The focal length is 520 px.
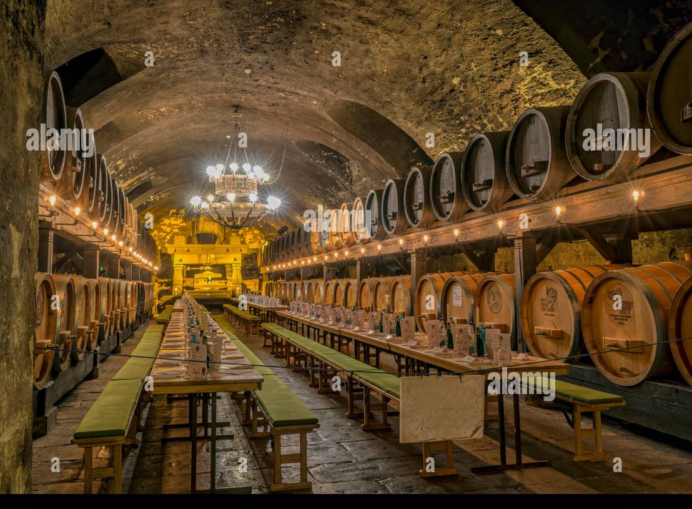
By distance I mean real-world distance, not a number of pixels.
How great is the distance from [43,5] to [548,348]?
419cm

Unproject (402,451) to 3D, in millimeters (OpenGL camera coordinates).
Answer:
(397, -1393, -3716)

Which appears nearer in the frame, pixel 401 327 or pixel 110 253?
pixel 401 327

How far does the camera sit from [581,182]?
435 cm

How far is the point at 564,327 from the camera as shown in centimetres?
424

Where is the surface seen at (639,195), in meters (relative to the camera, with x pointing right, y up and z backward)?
(1.99, 0.40, -3.59)

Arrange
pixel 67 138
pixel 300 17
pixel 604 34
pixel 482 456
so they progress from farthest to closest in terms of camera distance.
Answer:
1. pixel 300 17
2. pixel 604 34
3. pixel 67 138
4. pixel 482 456

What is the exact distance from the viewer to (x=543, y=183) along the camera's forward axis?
4.36 meters

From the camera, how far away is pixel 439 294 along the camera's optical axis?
5.98 meters

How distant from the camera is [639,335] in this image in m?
3.53

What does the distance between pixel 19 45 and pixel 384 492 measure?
273cm

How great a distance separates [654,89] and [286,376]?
5.25m

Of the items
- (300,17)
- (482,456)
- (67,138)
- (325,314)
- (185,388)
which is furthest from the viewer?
(325,314)

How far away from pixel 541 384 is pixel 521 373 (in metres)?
0.19

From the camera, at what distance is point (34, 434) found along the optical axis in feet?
13.2

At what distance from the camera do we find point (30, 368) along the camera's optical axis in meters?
2.09

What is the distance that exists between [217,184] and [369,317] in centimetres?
673

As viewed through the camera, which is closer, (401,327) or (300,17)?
(401,327)

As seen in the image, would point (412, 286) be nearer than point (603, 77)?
No

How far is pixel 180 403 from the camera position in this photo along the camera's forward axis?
5563mm

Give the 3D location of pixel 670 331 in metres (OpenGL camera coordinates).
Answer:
(1.97, -0.47, -3.23)

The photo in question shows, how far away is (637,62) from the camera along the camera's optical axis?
5.34 meters

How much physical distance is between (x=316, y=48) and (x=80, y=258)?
4845mm
